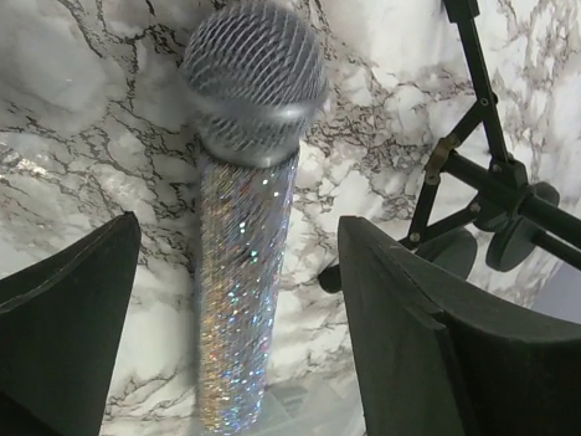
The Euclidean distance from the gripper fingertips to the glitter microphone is 0.049 m.
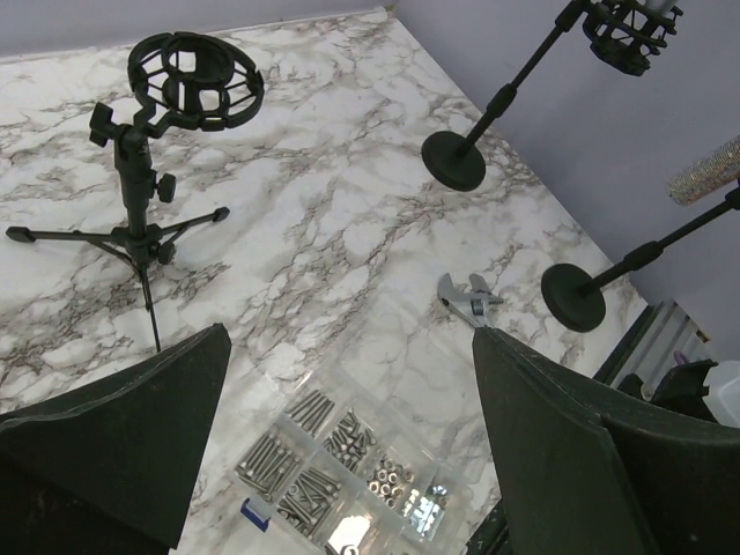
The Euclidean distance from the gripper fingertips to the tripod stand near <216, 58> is 0.301 m.
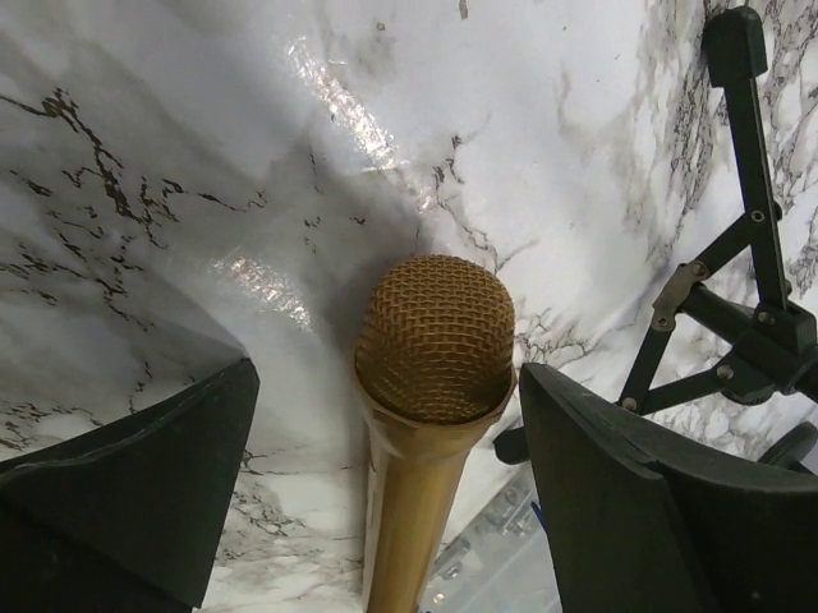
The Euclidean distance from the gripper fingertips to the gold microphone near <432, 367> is 0.022 m.
